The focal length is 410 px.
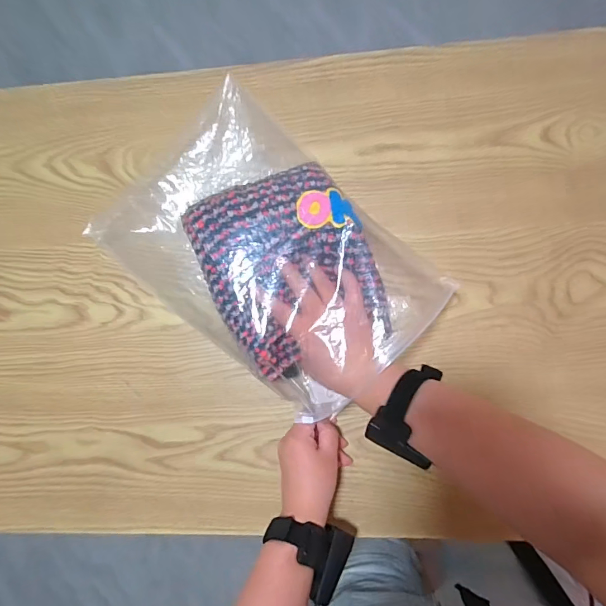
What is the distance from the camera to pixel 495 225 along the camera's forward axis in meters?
0.489

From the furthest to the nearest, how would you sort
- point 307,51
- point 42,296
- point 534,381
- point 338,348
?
point 307,51, point 42,296, point 534,381, point 338,348

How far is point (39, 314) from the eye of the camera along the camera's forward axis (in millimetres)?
519

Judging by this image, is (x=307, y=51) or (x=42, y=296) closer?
(x=42, y=296)

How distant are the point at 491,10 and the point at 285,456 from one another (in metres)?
1.523

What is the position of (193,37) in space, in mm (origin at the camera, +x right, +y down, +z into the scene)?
(-377, -912, 1377)

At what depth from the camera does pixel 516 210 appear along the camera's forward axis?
48.9 cm

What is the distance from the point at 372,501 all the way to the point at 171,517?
9.61 inches

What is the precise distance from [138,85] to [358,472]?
1.864ft

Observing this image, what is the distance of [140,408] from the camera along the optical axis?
0.509 m

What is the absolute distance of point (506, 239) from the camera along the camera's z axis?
48.6 centimetres

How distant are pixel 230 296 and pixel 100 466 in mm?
294

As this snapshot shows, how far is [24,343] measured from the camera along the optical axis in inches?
20.40

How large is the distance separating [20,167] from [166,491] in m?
0.482

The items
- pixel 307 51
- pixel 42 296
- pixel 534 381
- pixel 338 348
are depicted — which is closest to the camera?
pixel 338 348

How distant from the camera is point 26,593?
1248 mm

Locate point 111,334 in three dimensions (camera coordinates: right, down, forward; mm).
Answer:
(-245, 41, 513)

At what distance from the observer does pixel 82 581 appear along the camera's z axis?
124.2 centimetres

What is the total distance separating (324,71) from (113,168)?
30.6 centimetres

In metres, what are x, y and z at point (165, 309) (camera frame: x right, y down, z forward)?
(-0.178, 0.009, 0.518)

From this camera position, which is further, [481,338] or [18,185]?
[18,185]

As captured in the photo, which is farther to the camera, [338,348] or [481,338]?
[481,338]

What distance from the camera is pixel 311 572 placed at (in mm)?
381
